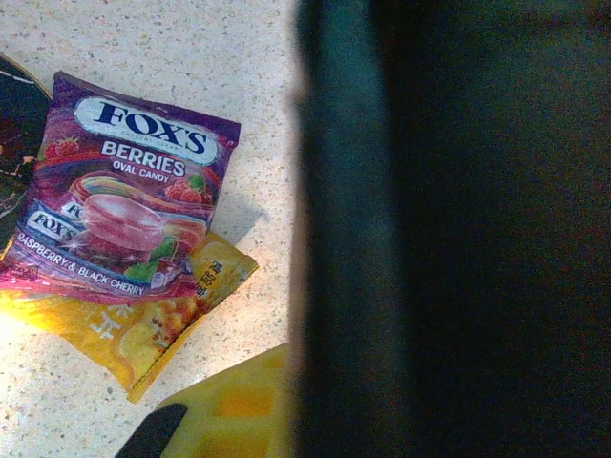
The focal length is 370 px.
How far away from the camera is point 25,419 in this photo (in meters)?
0.26

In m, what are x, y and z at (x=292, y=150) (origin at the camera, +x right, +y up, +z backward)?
(-0.012, 0.071, -0.338)

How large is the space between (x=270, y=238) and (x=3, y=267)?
185 mm

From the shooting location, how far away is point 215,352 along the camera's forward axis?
0.31 m

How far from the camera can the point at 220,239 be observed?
30.2 cm

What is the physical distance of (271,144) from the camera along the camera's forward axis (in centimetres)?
33.1

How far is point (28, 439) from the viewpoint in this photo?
10.24 inches

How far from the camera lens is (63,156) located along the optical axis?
0.23m

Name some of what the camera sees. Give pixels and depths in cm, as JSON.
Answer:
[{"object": "candy packet", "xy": [124, 191], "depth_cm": 24.1}]

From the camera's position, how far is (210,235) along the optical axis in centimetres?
29.9

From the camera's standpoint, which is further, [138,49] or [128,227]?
[138,49]

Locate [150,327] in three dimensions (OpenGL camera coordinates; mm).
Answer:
(-111, -71, -265)

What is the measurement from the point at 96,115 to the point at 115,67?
0.07 m

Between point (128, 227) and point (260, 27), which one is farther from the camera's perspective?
point (260, 27)

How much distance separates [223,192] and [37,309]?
15.4 centimetres

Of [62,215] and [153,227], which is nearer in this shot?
[62,215]

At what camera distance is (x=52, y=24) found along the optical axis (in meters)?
0.28

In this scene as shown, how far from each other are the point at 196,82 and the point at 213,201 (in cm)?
11.1
